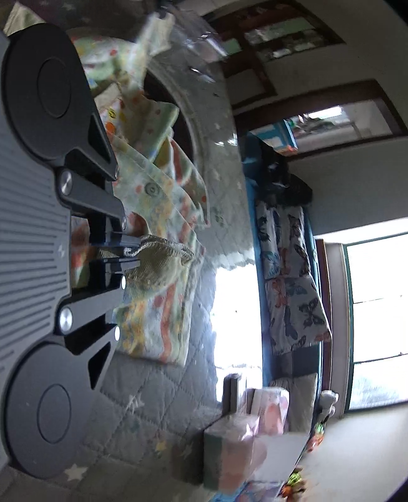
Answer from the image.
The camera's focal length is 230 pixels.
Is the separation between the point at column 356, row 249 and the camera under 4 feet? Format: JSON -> {"value": false}
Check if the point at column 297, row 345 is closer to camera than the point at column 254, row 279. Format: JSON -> {"value": false}
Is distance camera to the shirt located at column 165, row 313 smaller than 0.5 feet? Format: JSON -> {"value": false}
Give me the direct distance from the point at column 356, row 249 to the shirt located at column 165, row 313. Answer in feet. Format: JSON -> {"value_ft": 9.0}
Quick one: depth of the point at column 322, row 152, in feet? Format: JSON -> {"value_ft": 6.1}
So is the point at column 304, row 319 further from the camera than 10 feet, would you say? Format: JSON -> {"value": false}
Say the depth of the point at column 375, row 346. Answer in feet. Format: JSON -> {"value_ft": 6.0}
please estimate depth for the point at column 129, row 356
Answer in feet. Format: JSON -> {"value_ft": 0.6}
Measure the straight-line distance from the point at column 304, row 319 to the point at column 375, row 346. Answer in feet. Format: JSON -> {"value_ft": 4.5}
